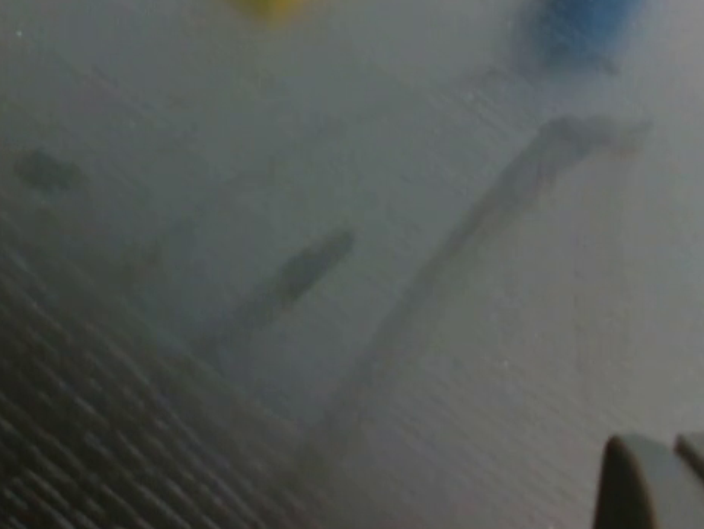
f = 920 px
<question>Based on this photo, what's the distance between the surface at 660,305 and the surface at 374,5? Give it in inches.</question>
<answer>5.4 inches</answer>
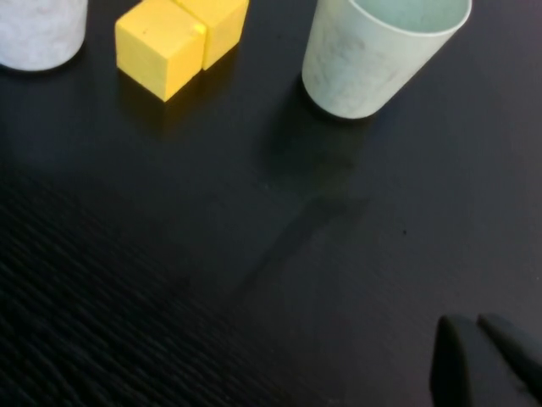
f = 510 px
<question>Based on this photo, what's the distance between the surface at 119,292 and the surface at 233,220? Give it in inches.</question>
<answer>2.9 inches</answer>
